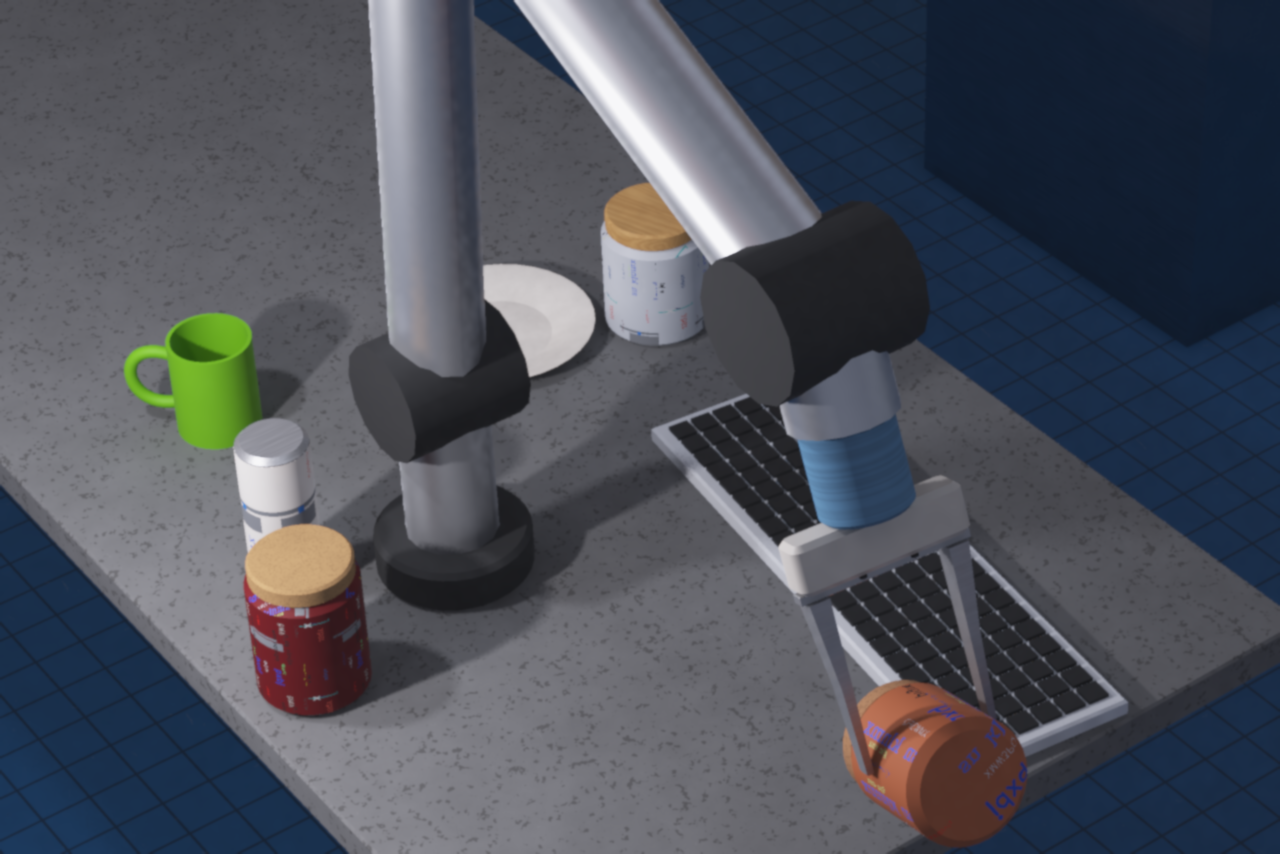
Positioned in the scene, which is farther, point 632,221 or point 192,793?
point 192,793

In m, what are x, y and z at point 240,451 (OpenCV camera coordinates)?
(-0.279, 0.017, 2.456)

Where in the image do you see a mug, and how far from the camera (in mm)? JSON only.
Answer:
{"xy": [205, 379], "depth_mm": 2633}

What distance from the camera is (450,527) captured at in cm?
249.6

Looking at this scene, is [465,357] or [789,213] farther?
[465,357]

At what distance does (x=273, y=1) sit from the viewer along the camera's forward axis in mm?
3189

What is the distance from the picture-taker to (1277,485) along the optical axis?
3900 mm

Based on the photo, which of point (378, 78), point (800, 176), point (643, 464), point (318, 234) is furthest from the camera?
point (800, 176)

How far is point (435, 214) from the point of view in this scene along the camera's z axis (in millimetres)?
2320

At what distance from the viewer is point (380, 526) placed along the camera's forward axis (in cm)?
253.9

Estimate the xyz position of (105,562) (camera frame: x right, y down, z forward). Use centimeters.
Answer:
(-39.1, 9.9, 257.4)

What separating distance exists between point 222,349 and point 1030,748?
720mm

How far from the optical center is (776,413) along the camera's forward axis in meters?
2.66

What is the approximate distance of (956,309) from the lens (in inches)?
164.59

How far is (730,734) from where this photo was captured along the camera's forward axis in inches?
94.68

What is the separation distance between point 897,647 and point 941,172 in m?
2.00

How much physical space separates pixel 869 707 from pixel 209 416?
0.76 meters

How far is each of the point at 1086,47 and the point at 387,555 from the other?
68.78 inches
